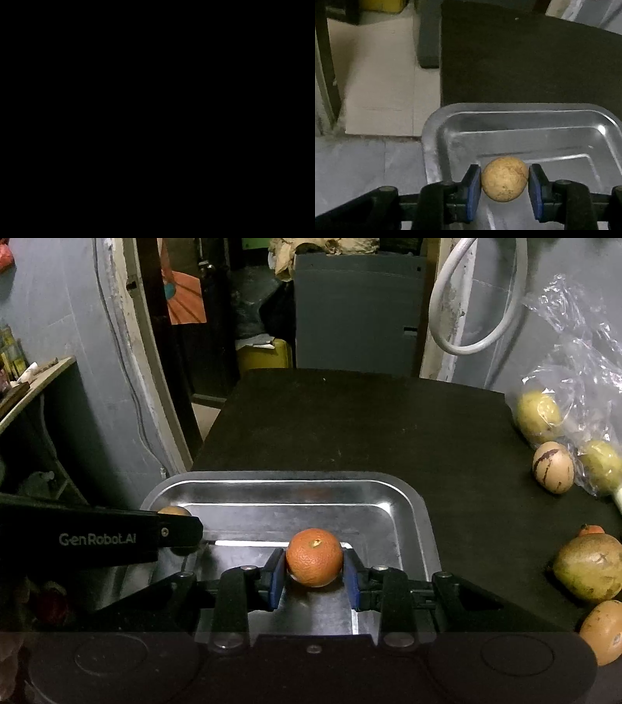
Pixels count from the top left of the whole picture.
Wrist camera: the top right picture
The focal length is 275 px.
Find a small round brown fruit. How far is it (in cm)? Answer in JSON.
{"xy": [504, 179], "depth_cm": 13.9}
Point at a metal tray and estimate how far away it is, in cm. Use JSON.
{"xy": [609, 125], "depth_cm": 28.1}
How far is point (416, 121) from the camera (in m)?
1.10
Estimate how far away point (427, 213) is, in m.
0.08
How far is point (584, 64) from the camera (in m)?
0.36
